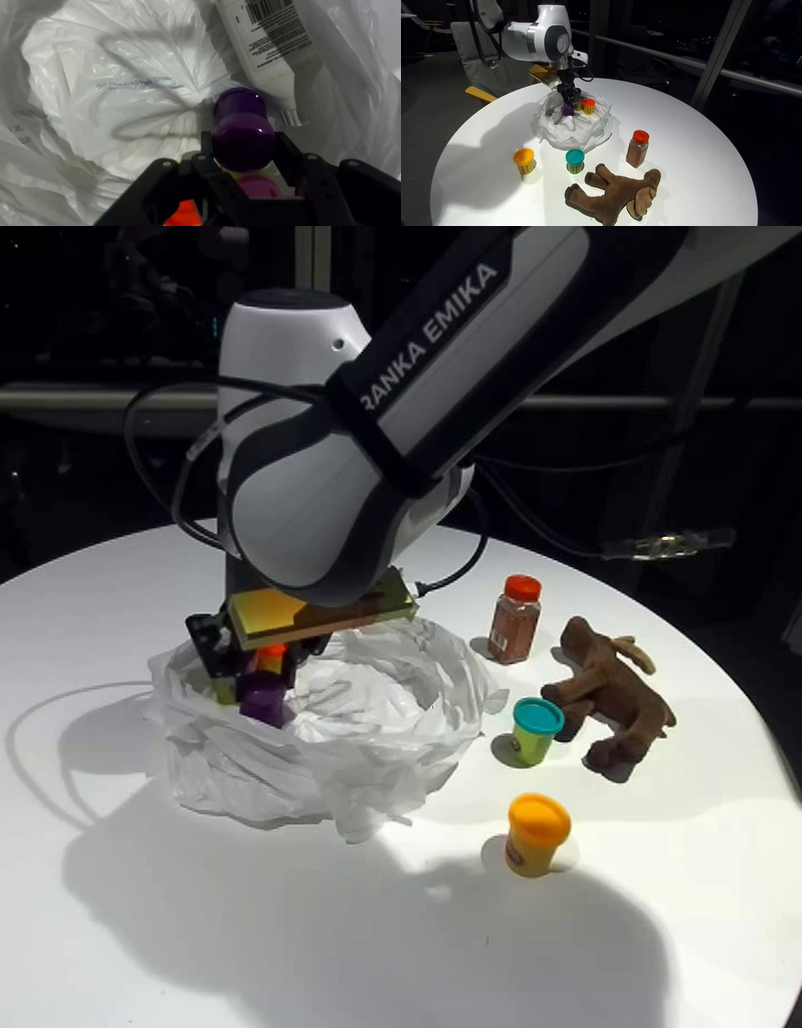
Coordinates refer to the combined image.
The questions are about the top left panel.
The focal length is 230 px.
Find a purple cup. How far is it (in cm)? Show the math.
Pixel: (243, 133)
Opposite edges: (214, 129), (273, 129)
Apparent size = 273 - 214 = 59 px
Actual size ≈ 3.7 cm
Depth = focal length · actual size / apparent size = 230 · 3.7 / 59 = 14.4 cm
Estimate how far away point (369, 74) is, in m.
0.112
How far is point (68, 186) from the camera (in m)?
0.198
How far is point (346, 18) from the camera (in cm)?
10.1
